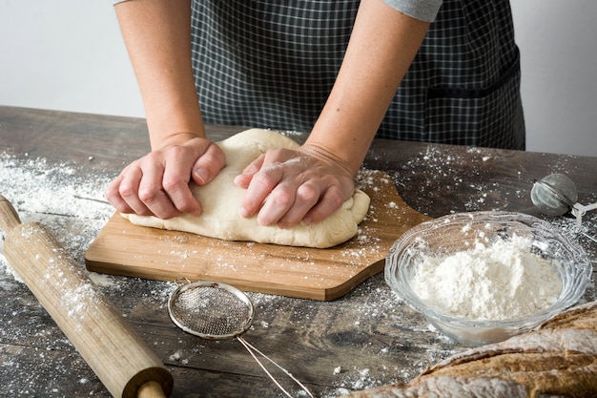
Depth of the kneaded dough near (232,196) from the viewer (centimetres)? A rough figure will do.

113 cm

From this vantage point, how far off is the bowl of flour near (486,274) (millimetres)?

970 mm

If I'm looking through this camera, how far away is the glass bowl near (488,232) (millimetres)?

1069 mm

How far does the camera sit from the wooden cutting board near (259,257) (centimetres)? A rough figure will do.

109 cm

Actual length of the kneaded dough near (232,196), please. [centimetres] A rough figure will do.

26 cm

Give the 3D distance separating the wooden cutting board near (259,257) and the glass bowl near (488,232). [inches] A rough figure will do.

9 in

